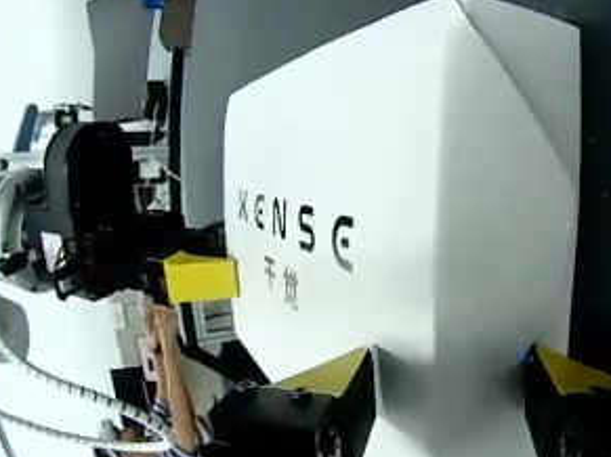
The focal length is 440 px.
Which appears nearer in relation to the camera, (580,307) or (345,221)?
(580,307)

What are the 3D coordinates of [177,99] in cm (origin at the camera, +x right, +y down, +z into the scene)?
(-43.9, -39.8, 137.0)

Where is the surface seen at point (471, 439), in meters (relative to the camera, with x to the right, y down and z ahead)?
(0.038, 0.054, 0.097)

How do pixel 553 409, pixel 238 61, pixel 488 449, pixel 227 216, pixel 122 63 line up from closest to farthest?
pixel 553 409 < pixel 488 449 < pixel 227 216 < pixel 238 61 < pixel 122 63

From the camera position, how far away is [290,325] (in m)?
0.17

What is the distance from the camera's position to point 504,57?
0.08m

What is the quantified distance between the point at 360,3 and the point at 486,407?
0.587 feet

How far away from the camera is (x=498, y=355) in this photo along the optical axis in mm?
93

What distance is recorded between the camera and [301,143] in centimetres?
14.6

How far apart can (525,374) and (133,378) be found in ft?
11.50

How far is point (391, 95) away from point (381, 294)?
1.89 inches

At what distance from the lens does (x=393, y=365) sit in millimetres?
106

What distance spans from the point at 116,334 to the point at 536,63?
11.561ft

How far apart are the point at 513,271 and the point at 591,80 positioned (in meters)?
0.05

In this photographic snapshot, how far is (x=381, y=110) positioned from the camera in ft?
0.33

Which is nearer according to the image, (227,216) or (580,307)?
(580,307)

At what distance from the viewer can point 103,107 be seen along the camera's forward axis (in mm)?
2832

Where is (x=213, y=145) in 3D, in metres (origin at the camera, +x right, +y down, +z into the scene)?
(-0.113, -0.094, 0.513)

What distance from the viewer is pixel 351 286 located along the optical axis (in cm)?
12.1

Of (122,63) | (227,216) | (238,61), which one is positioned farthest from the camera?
(122,63)

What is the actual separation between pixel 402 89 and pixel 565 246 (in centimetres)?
5.5

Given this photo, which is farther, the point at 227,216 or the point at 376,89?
the point at 227,216

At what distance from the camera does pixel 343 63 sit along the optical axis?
11.8cm
